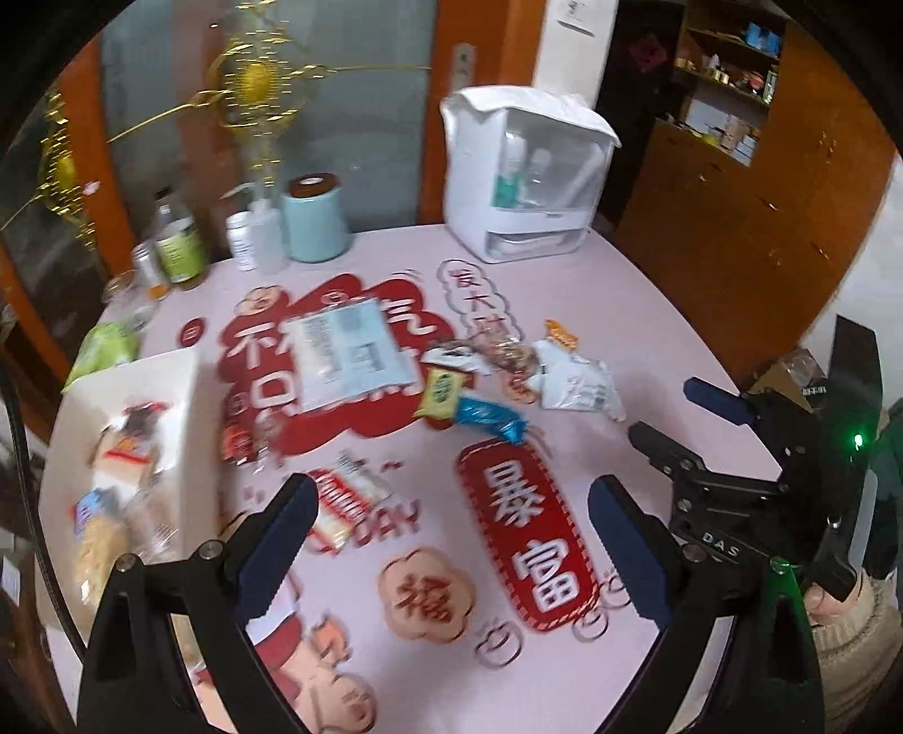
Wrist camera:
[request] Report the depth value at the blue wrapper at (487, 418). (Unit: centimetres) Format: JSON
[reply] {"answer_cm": 36.7}
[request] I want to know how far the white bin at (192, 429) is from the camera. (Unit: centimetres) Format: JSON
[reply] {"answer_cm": 25.7}
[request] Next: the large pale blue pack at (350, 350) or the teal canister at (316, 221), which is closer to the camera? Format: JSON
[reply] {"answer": "large pale blue pack"}
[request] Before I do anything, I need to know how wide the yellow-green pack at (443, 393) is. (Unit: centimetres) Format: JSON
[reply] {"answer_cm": 4.1}
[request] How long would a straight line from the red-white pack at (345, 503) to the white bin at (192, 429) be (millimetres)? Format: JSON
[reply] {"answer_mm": 163}
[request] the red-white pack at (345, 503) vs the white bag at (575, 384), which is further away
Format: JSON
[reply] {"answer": "white bag"}
